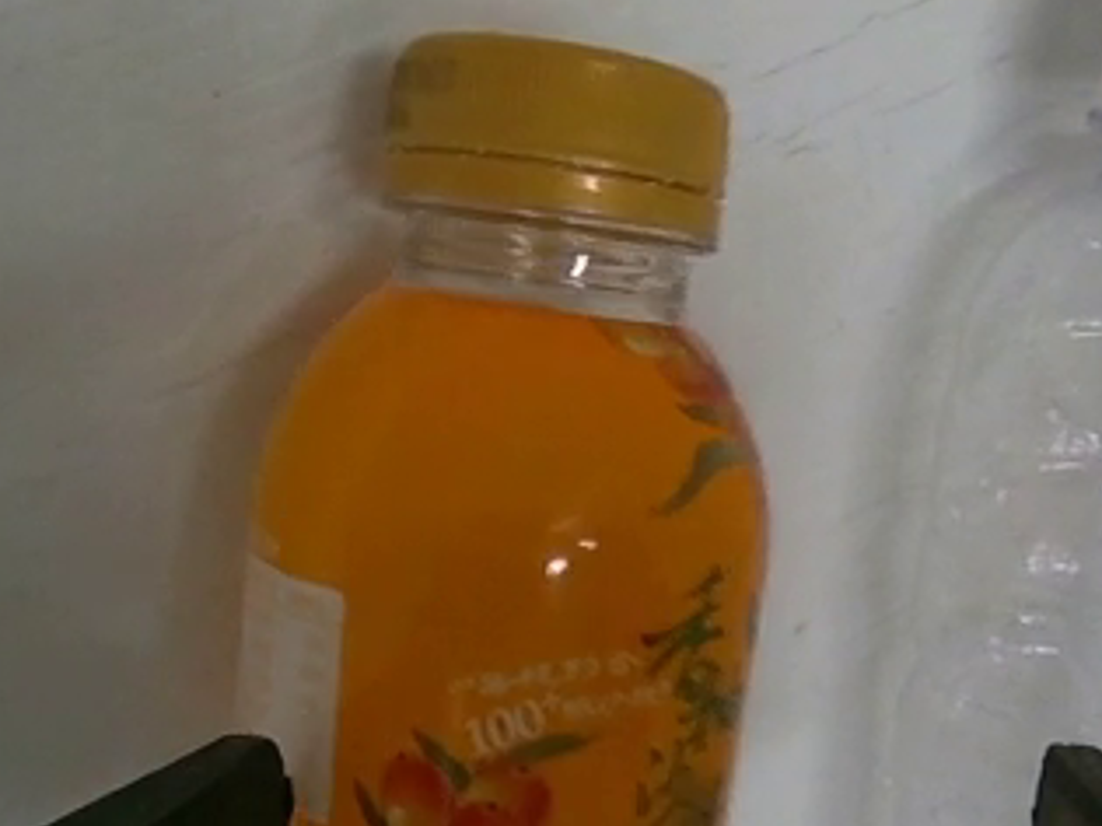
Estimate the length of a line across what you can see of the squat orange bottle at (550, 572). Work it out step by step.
Real size ≈ 5.7 cm
Edges: (254, 535), (758, 598)
Size in pixels = √((758 - 254)² + (598 - 535)²) = 508 px
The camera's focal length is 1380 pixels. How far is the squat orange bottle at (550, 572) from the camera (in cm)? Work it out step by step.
Depth = focal length × real size / size in pixels = 1380 × 5.7 / 508 = 15.5 cm
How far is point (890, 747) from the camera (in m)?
0.266
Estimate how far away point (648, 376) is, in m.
0.151
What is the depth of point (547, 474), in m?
0.144
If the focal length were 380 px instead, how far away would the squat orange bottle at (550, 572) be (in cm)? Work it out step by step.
Depth = focal length × real size / size in pixels = 380 × 5.7 / 508 = 4.3 cm
